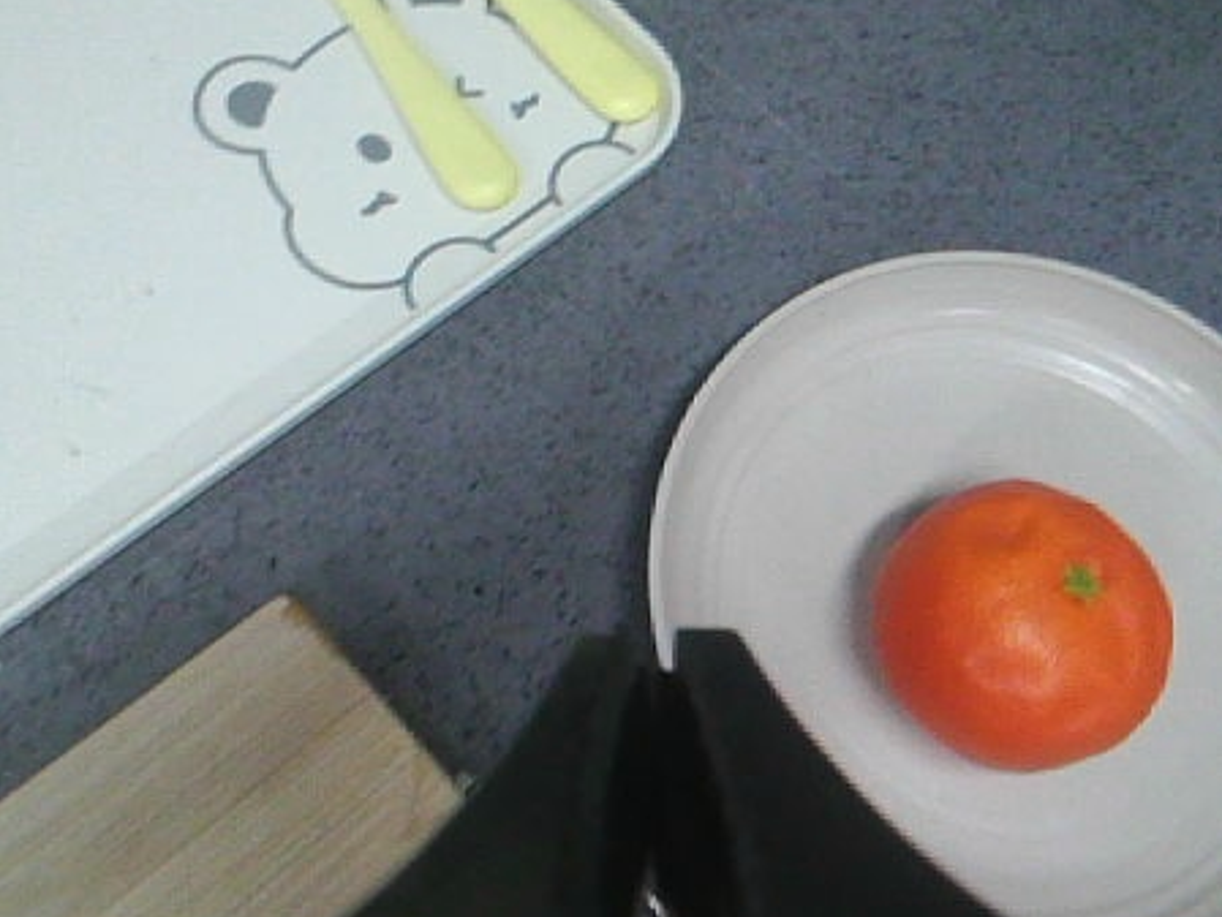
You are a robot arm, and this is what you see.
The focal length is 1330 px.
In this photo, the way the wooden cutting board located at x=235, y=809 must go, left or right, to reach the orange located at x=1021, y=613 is right.
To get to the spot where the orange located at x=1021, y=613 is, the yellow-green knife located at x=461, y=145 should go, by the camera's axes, 14 cm to the right, 12 cm down and 9 cm back.
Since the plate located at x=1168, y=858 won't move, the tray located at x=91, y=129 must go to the right in the image to meet it.
